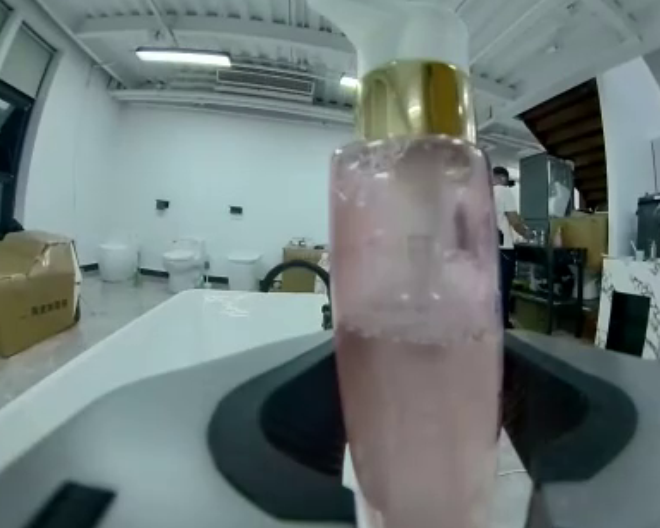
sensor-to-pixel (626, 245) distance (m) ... 1.37
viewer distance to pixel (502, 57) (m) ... 1.71
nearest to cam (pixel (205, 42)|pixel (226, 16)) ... pixel (226, 16)
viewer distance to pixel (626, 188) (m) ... 1.29
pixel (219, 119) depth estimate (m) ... 3.50
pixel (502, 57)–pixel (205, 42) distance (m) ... 3.35
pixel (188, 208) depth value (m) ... 3.67
